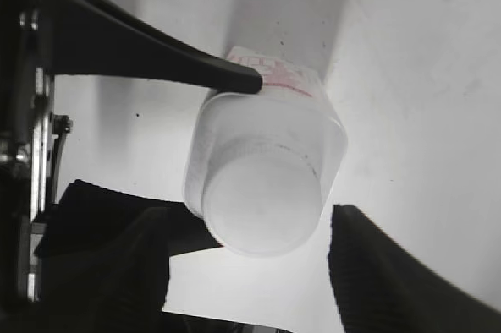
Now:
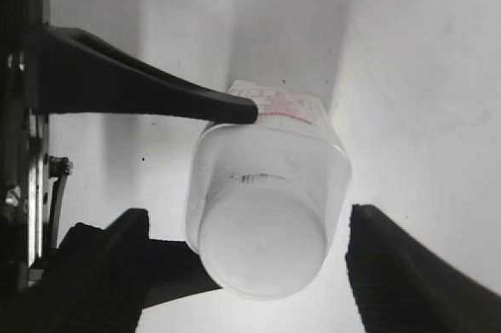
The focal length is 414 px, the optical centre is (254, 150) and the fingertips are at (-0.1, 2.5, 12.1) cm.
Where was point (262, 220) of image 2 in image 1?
[264, 187]
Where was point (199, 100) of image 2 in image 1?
[205, 67]
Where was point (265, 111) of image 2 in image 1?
[266, 81]
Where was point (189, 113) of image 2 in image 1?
[196, 81]
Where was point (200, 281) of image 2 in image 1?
[202, 240]
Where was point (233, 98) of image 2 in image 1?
[239, 66]
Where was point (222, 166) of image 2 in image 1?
[225, 133]
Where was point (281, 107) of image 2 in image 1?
[282, 78]
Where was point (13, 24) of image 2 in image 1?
out of view
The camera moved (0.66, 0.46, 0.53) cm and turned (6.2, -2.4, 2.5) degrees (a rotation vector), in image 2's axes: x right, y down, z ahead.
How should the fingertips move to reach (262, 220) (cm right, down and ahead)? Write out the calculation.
Same point in image 1: (264, 187)
Lens distortion: small
With the camera's turn undone = (264, 187) rotated by (-6.2, 2.4, -2.5) degrees = (284, 232)
Parallax in x = 284 − 262 = 22 px
Pixels from centre = 284 − 254 = 30 px
Depth = (focal length × move right − pixels from centre × move ahead) ÷ parallax = (414 × 0.66 − 30 × 0.53) ÷ 22 = (273.24 − 15.9) ÷ 22 = 257.34 ÷ 22 = 11.7 cm
Right of the camera = (x − centre x) × depth ÷ focal length = (262 − 254) × 11.7 ÷ 414 = 0.2 cm
Down from the camera = (y − centre y) × depth ÷ focal length = (220 − 150) × 11.7 ÷ 414 = 2.0 cm
From the fingertips = (right, down, depth) − fingertips = (0.2, 2.0, 11.7) − (-0.1, 2.5, 12.1) = (0.3, -0.5, -0.4) cm
Is that point where the fingertips would close? yes
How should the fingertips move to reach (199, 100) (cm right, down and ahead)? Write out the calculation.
Same point in image 1: (205, 67)
Lens distortion: small
With the camera's turn undone = (205, 67) rotated by (-6.2, 2.4, -2.5) degrees = (221, 115)
Parallax in x = 221 − 199 = 22 px
Pixels from centre = 221 − 254 = -33 px
Depth = (focal length × move right − pixels from centre × move ahead) ÷ parallax = (414 × 0.66 − (-33) × 0.53) ÷ 22 = (273.24 − (-17.49)) ÷ 22 = 290.73 ÷ 22 = 13.2 cm
Right of the camera = (x − centre x) × depth ÷ focal length = (199 − 254) × 13.2 ÷ 414 = -1.8 cm
Down from the camera = (y − centre y) × depth ÷ focal length = (100 − 150) × 13.2 ÷ 414 = -1.6 cm
From the fingertips = (right, down, depth) − fingertips = (-1.8, -1.6, 13.2) − (-0.1, 2.5, 12.1) = (-1.7, -4.1, 1.1) cm
Is that point where the fingertips would close? no
